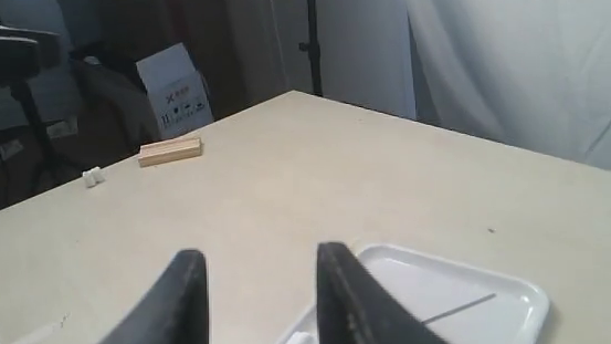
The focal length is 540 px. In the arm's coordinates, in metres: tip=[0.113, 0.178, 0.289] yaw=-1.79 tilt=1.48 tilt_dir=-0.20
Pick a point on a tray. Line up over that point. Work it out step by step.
Tray: at (496, 331)
Where the gripper would land: below the picture
Gap right in the picture ≈ 0.166 m
Gap up in the picture ≈ 0.266 m
Picture right, in the arm's axes = (cos(yaw), sin(yaw)) = (cos(-1.79), sin(-1.79)) = (-0.217, -0.976)
Picture up, in the arm's axes = (-sin(yaw), cos(yaw)) = (0.976, -0.217)
Move = gap right × picture right + gap up × picture up = 0.166 × (-0.217, -0.976) + 0.266 × (0.976, -0.217) = (0.224, -0.220) m
New position = tip + move = (0.113, 0.178) + (0.224, -0.220) = (0.337, -0.042) m
Length of the move = √(0.224² + (-0.220)²) = 0.314 m
Lined up before moving (within 0.02 m)? 0.314 ≥ 0.02, so no
